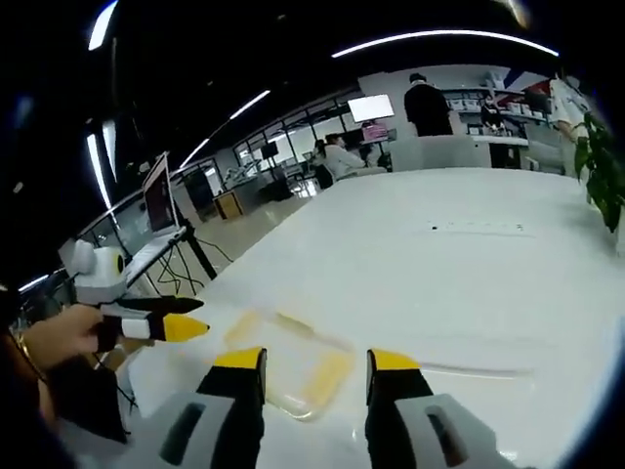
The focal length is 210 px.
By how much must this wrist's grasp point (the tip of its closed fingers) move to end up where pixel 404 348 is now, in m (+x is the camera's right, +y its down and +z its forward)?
(0.090, 0.054, 0.065)

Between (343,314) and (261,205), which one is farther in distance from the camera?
(261,205)

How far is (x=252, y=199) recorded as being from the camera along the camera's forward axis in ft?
14.442

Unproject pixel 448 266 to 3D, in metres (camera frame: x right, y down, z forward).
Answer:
(0.213, 0.026, 0.272)

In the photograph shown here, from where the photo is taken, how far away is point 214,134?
13.312 feet

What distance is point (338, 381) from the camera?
0.184m

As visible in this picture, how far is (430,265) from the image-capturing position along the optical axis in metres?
0.291

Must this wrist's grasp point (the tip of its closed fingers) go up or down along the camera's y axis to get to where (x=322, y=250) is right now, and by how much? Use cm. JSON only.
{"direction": "up", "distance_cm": 5.3}

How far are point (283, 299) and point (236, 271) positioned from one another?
220 millimetres

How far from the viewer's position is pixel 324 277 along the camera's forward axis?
363 mm

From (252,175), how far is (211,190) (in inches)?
59.82

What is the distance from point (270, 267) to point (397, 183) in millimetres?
596

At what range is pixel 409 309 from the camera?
0.237 meters

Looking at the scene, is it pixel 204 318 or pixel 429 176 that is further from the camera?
pixel 429 176

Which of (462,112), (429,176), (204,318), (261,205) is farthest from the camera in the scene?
(261,205)

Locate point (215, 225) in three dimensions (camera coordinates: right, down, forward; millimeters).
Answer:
(-2418, -595, 4597)

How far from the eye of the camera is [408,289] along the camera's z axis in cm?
26.6

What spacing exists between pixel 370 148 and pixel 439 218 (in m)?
3.761

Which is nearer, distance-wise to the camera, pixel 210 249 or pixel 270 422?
pixel 270 422

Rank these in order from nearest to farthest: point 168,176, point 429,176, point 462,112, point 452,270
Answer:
1. point 452,270
2. point 168,176
3. point 429,176
4. point 462,112

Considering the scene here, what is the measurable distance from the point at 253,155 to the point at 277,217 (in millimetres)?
2905

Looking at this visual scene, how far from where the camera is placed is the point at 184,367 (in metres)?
0.248

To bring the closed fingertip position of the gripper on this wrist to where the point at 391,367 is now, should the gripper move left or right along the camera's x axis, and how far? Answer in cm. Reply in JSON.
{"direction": "right", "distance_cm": 2.5}

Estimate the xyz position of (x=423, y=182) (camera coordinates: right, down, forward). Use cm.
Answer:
(40.7, -25.1, 65.6)

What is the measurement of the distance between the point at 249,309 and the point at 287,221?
17.01 inches

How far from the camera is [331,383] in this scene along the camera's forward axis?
18.5 cm

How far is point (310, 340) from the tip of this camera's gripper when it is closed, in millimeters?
136
